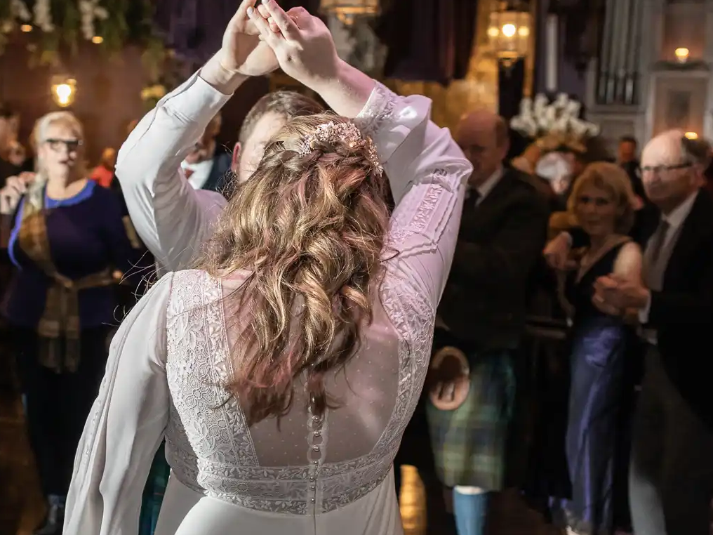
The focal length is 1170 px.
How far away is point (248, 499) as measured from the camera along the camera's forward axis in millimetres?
1727

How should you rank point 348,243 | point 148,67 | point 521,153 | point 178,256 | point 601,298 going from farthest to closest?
1. point 148,67
2. point 521,153
3. point 601,298
4. point 178,256
5. point 348,243

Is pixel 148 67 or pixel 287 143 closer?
pixel 287 143

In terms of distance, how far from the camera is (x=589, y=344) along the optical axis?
392 cm

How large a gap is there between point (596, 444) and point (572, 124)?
9471 millimetres

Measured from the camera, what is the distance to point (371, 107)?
6.55 ft

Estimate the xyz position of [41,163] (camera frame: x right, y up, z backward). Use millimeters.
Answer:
(-1121, 371, -4125)

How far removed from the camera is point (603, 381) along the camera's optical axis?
3.92 meters

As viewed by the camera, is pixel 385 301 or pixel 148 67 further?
pixel 148 67

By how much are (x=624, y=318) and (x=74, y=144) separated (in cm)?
195

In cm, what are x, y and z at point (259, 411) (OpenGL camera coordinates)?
(-14, -20, -162)

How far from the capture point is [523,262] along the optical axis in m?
3.71

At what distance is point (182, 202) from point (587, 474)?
2.16 metres

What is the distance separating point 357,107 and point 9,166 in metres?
4.60

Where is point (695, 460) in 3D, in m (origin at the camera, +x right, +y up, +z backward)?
(1.05, -0.60, -3.65)

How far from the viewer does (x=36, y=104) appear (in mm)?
12972

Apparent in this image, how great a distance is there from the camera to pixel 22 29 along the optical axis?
36.4 ft

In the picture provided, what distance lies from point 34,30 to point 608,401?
882 cm

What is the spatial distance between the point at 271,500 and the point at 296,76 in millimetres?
679

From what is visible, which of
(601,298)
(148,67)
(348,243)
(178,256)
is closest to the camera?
(348,243)

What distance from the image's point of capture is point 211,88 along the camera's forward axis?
6.63 feet

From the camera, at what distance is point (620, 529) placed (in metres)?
4.53

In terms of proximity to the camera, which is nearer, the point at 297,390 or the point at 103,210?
the point at 297,390
